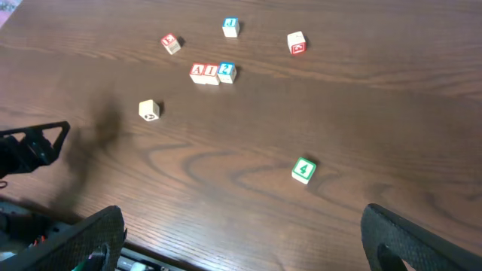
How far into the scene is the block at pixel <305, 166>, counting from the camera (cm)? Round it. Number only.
39
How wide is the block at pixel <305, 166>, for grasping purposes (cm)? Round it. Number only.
3
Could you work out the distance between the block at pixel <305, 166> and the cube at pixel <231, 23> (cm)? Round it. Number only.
36
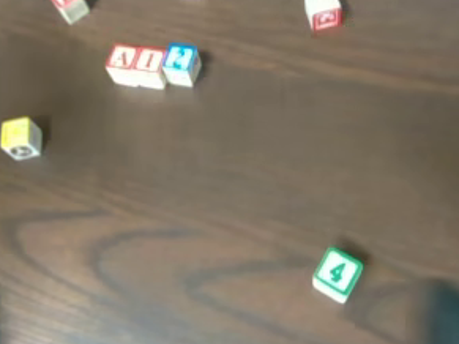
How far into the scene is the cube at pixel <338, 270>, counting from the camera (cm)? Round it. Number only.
40
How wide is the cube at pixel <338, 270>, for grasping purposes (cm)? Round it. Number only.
3
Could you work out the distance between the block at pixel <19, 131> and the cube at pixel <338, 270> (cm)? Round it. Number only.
33
